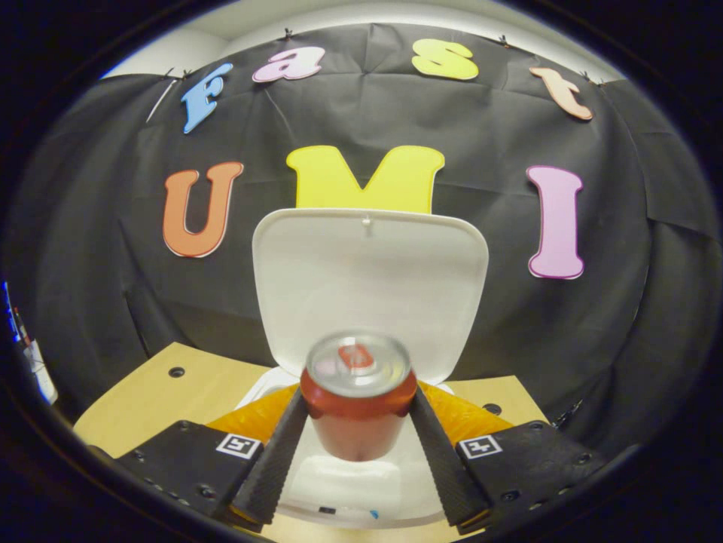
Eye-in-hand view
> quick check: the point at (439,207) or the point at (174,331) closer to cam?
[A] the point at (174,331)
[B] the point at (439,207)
B
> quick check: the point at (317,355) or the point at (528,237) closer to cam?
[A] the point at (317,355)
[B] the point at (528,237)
A
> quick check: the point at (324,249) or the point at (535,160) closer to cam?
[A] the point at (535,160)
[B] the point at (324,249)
B
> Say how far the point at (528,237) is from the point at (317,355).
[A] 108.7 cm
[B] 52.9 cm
B
